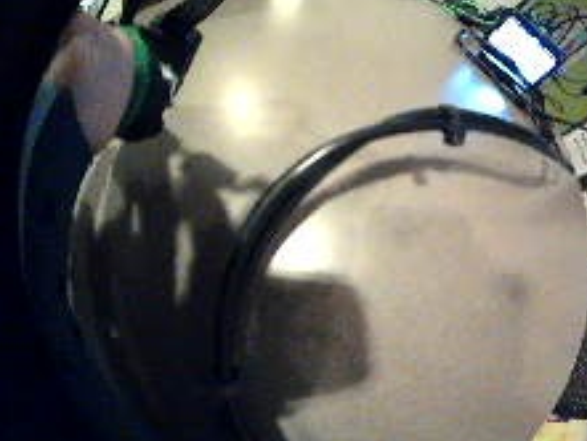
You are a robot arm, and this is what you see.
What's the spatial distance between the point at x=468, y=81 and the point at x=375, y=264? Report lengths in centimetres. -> Roughly 19.5 centimeters
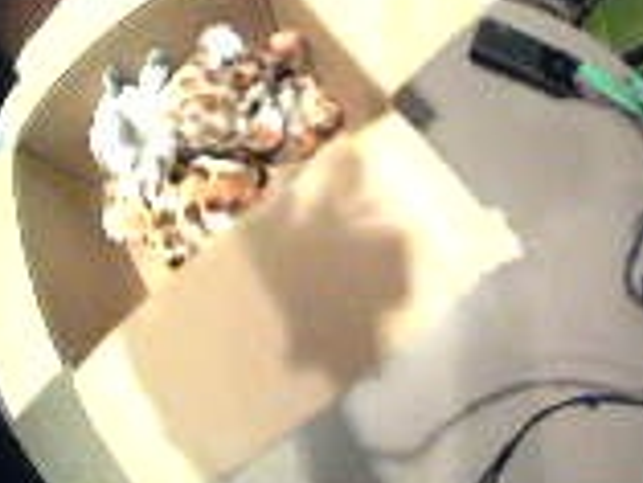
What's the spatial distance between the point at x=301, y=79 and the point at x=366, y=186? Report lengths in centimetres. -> Roughly 16.1 centimeters
